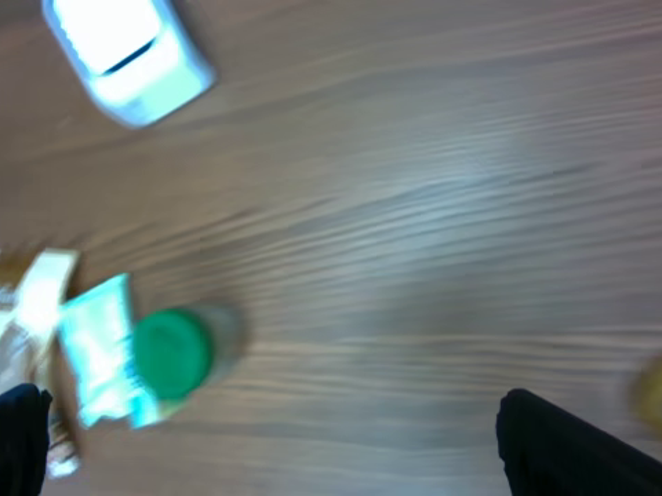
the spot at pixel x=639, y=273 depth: 33.7cm.
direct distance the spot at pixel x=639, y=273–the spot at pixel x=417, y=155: 17.7cm.
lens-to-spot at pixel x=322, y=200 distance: 38.7cm.
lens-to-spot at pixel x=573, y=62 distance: 35.1cm.
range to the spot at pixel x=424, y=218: 36.9cm.
